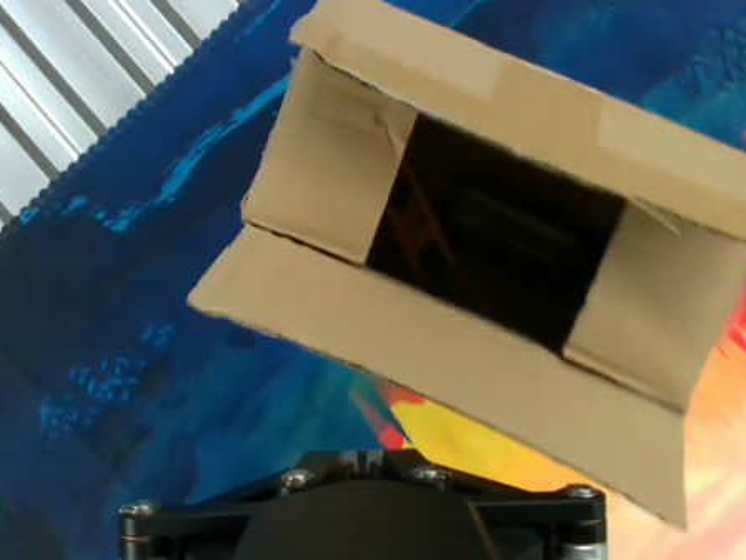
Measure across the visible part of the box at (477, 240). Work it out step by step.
Real size ≈ 20.6 cm
Endpoints: (265, 151), (715, 341)
Size in the image = √((715 - 265)² + (341 - 151)²) = 488 px
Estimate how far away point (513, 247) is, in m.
0.43
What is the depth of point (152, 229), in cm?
46.3
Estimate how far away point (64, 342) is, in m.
0.47
